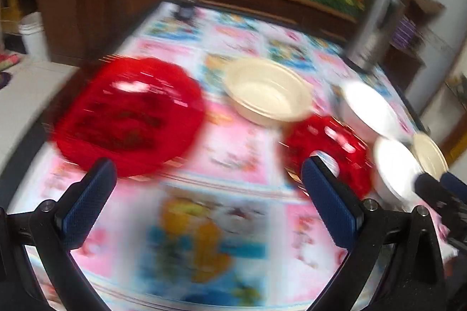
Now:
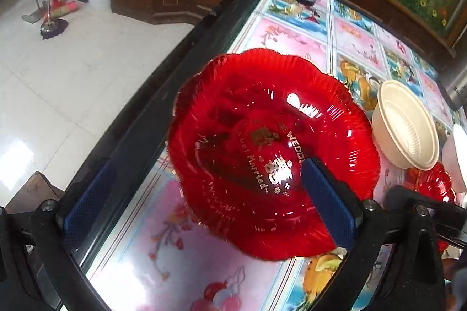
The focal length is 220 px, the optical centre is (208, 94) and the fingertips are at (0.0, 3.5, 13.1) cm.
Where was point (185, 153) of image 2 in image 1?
[68, 131]
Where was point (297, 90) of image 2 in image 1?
[144, 79]
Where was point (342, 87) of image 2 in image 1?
[179, 70]
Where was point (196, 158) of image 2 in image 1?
[75, 133]
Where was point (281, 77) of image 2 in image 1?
[133, 74]
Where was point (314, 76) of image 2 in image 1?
[156, 67]
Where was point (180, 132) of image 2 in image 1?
[65, 119]
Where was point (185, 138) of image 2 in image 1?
[68, 123]
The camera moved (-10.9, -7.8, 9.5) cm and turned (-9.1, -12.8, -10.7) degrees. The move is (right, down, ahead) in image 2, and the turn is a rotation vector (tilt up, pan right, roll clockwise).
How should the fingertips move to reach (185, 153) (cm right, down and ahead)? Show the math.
In image 1: (68, 131)
Lens distortion: noticeable, but triangulation still works here
Corrected for the turn = (68, 131) rotated by (9.1, 12.8, 10.7) degrees = (129, 74)
Shift in y = 74 - 153 = -79 px
Pixels from centre = 74 - 94 = -20 px
Depth = (focal length * move down - pixels from centre * move ahead) / shift = (220 * (-7.8) - (-20) * 9.5) / (-79) = (-1716 - (-190)) / (-79) = -1526 / (-79) = 19.3 cm
Right of the camera: about -2.1 cm
Down from the camera: about 5.4 cm
From the fingertips = (right, down, depth) - fingertips = (-2.1, 5.4, 19.3) - (0.0, 3.5, 13.1) = (-2.1, 1.9, 6.2) cm
Between the fingers? no
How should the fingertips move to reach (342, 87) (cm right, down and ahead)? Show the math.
In image 1: (179, 70)
Lens distortion: too large to triangulate
Depth by eye: about 20.9 cm
Right of the camera: about 14.8 cm
Down from the camera: about -0.7 cm
From the fingertips = (right, down, depth) - fingertips = (14.8, -0.7, 20.9) - (0.0, 3.5, 13.1) = (14.8, -4.2, 7.8) cm
Between the fingers? no
